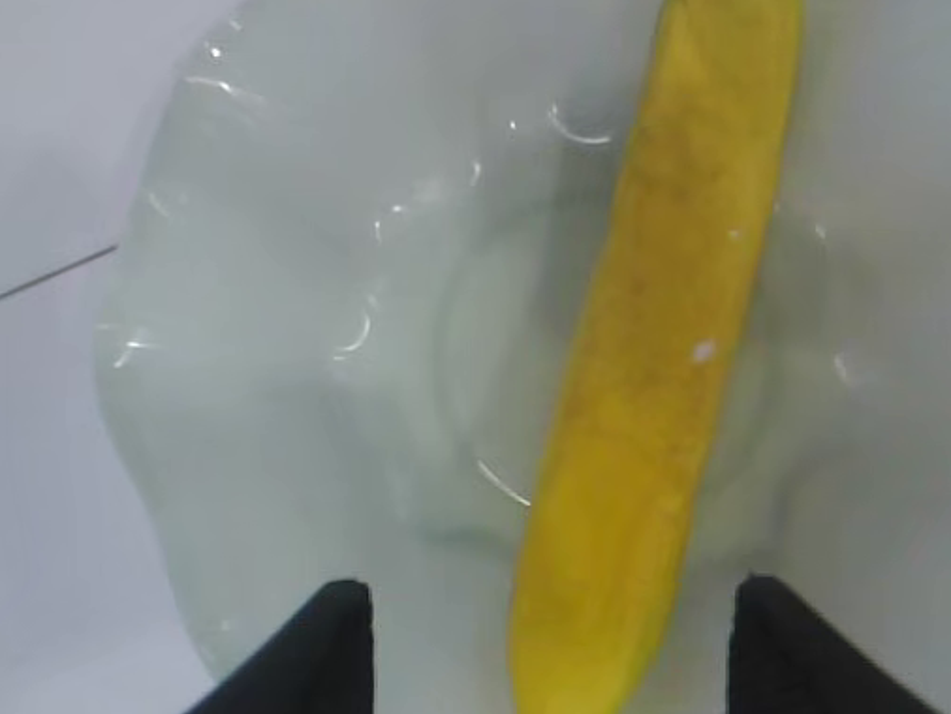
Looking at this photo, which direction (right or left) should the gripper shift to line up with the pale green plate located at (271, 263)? left
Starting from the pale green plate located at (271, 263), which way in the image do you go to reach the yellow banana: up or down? down
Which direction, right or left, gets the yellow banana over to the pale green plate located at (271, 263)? left
